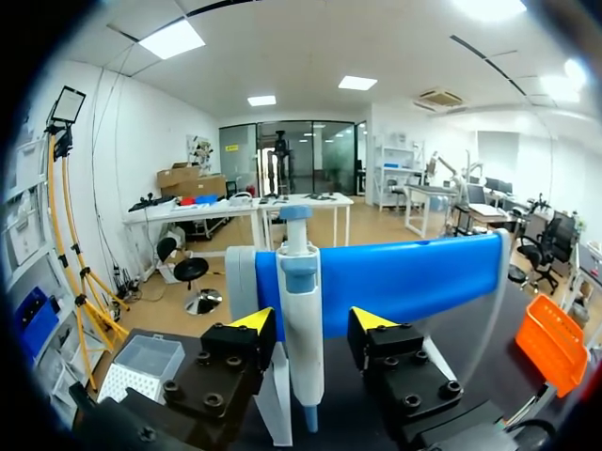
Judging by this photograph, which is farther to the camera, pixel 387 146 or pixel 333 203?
pixel 387 146

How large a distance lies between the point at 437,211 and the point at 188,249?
5.128 meters

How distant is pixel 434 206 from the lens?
407.3 centimetres

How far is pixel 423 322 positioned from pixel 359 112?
5773 millimetres

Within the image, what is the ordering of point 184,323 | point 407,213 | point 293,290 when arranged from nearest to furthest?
1. point 293,290
2. point 184,323
3. point 407,213

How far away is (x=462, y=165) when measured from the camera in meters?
4.128

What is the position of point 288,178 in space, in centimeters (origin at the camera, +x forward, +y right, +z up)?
(301.1, -35.8, 89.7)

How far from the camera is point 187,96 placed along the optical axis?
2.488m

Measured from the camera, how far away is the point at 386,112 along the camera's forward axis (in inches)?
148.72

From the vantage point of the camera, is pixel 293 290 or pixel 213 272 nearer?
pixel 293 290

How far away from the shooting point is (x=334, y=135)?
5.190 m

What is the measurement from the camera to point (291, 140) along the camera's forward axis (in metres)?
5.168

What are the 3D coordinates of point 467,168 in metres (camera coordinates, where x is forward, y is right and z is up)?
(2.131, 2.260, 0.975)

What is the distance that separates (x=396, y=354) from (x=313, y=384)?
0.078 m

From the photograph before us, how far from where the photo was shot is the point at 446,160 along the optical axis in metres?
2.036

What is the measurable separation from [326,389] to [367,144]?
507.2 cm

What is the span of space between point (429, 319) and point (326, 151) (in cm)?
560.6

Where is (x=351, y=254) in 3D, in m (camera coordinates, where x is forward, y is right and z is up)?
(0.139, 0.028, -0.013)

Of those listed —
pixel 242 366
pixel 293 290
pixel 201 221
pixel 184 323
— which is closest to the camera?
pixel 242 366

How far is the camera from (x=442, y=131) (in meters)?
3.839

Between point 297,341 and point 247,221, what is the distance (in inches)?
149.41

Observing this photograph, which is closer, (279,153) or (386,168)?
(279,153)

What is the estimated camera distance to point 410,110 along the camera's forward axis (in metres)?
3.711
